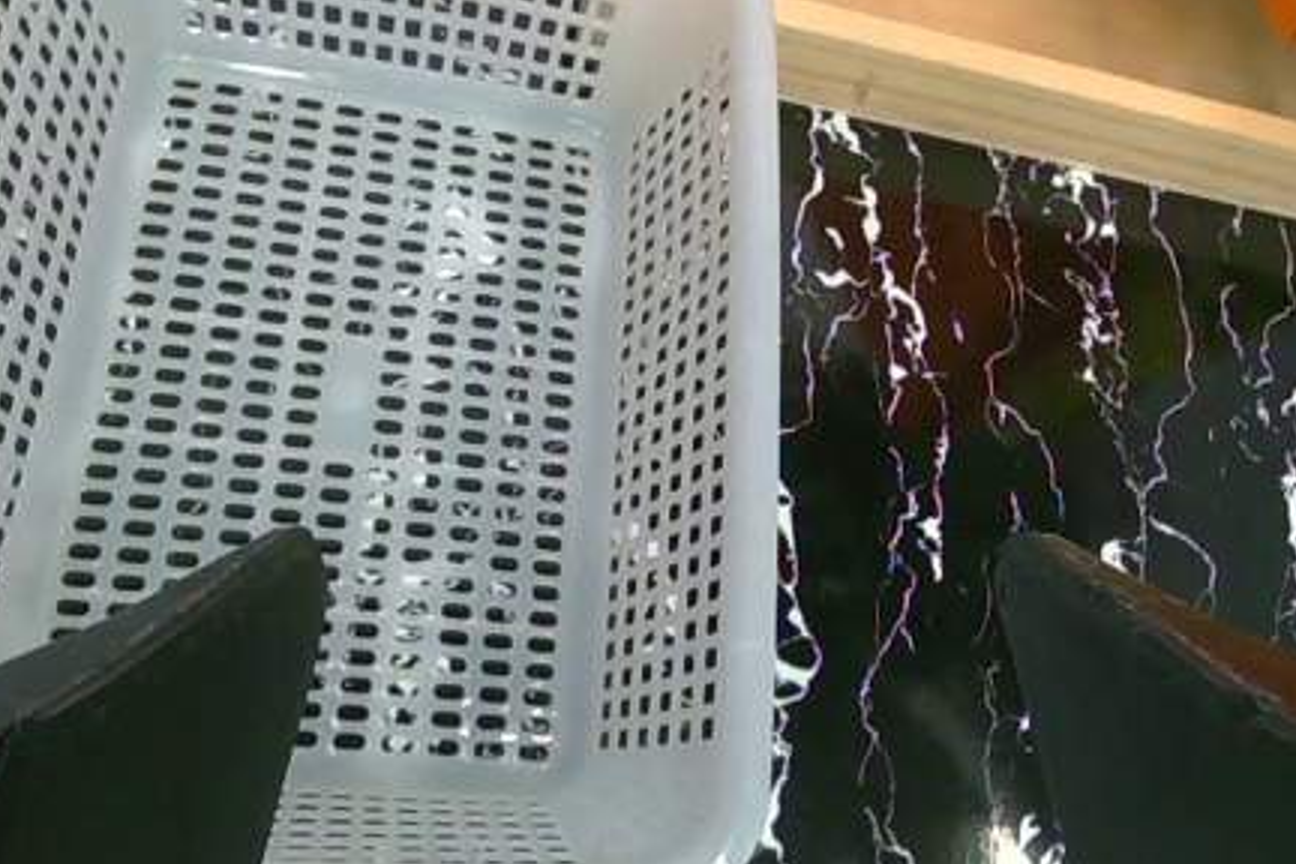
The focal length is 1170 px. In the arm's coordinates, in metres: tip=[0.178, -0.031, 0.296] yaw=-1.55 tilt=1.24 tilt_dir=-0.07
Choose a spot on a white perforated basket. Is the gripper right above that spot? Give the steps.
White perforated basket: pixel (316, 178)
Going straight down, the gripper lands at: (460, 741)
Error right in the image ≈ -0.074 m
Error up in the image ≈ 0.212 m
Image right, in the arm's axes = (cos(yaw), sin(yaw)) = (cos(-1.55), sin(-1.55)) = (0.021, -1.000)
Image up, in the arm's axes = (-sin(yaw), cos(yaw)) = (1.000, 0.021)
Move = error right × image right + error up × image up = -0.074 × (0.021, -1.000) + 0.212 × (1.000, 0.021) = (0.210, 0.078) m
Target = tip + move = (0.178, -0.031) + (0.210, 0.078) = (0.388, 0.047) m
Length of the move = √(0.210² + 0.078²) = 0.224 m
Lined up (within 0.02 m)? 0.224 ≥ 0.02, so no
